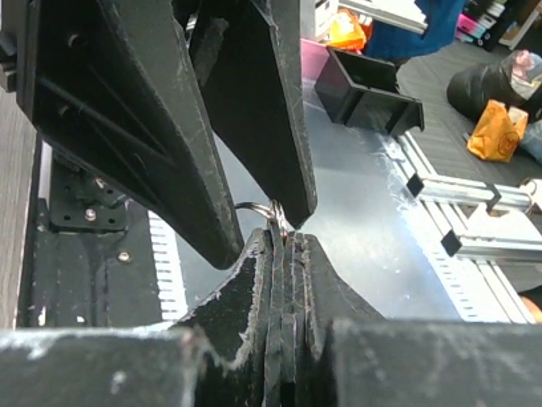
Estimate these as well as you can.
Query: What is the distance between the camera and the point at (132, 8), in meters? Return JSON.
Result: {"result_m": 0.123}
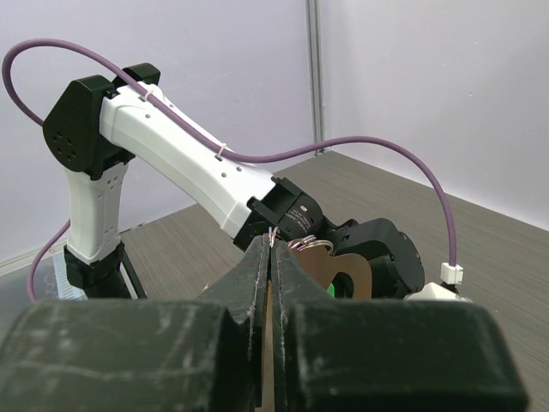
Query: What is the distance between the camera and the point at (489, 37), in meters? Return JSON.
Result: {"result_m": 0.635}
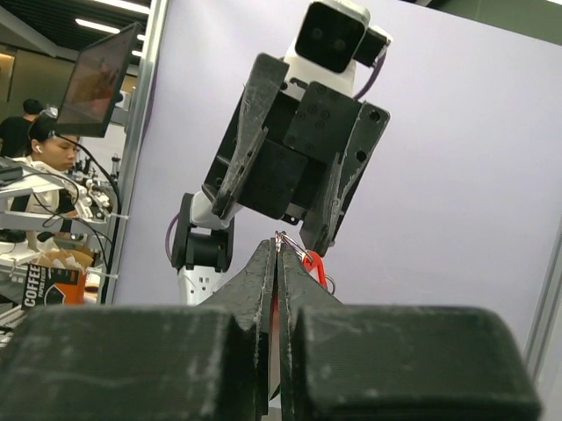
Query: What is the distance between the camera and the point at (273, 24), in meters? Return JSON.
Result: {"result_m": 0.734}
